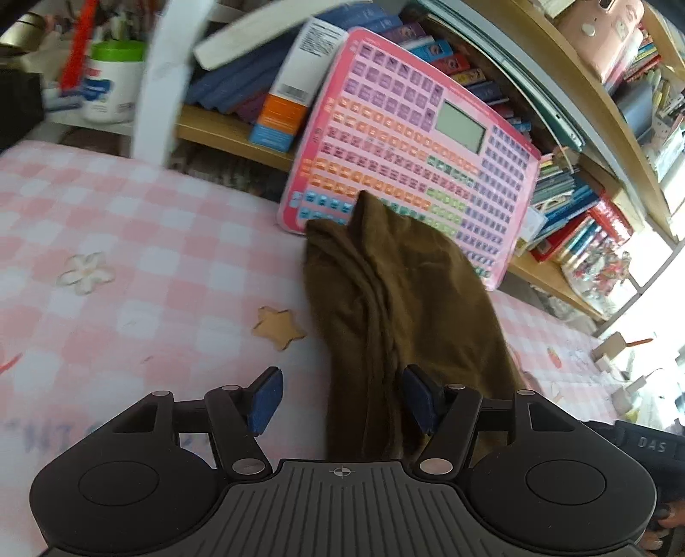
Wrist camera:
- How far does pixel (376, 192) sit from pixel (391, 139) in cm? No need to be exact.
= 5
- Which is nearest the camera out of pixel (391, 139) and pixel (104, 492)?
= pixel (104, 492)
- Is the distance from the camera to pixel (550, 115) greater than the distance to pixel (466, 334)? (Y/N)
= Y
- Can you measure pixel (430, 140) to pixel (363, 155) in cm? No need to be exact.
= 8
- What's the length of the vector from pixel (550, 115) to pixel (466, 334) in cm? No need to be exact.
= 30
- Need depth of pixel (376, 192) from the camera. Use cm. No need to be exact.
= 29
